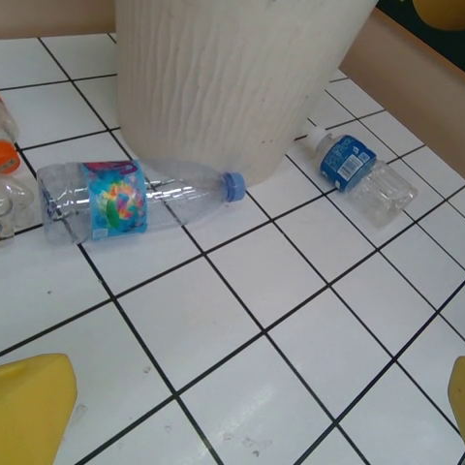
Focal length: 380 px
[INFO] the blue-labelled bottle located at 356,170 forward distance from tips along the gripper's axis: 40 cm
[INFO] the blue-capped bottle located at 134,199 distance (gripper tips): 27 cm
[INFO] the blue-labelled bottle located at 356,170 lateral offset from jaws: Right: 12 cm
